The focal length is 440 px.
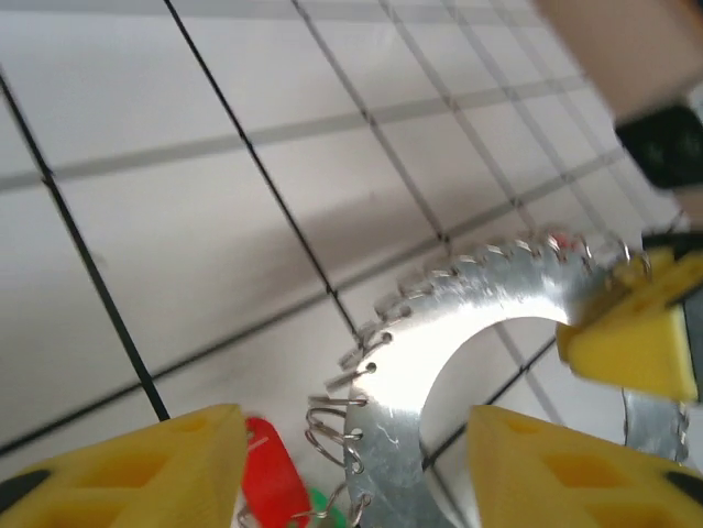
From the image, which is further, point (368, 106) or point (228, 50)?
point (368, 106)

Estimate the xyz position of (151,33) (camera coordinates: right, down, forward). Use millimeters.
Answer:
(-114, -132, 247)

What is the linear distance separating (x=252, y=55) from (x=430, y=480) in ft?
0.888

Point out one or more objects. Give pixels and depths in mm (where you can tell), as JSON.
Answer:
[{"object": "keys", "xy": [270, 484], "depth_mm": 176}, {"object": "keyring", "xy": [473, 330]}]

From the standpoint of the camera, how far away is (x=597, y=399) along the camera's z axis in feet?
0.993

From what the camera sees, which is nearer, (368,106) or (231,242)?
(231,242)

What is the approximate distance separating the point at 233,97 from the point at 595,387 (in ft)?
1.020

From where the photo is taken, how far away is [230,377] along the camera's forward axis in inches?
7.50

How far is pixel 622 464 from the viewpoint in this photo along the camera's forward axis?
0.216ft

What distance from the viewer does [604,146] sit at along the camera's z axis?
0.486m

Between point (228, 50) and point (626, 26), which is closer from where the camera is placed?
point (228, 50)

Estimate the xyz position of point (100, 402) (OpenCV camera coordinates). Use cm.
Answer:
(-9.5, 5.3, 16.4)

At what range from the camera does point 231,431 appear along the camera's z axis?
0.083 meters

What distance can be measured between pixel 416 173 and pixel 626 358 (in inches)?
7.48

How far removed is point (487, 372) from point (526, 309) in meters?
0.114

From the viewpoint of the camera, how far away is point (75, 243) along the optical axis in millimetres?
182

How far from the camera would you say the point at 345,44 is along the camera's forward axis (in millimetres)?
331

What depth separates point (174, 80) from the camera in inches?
9.49
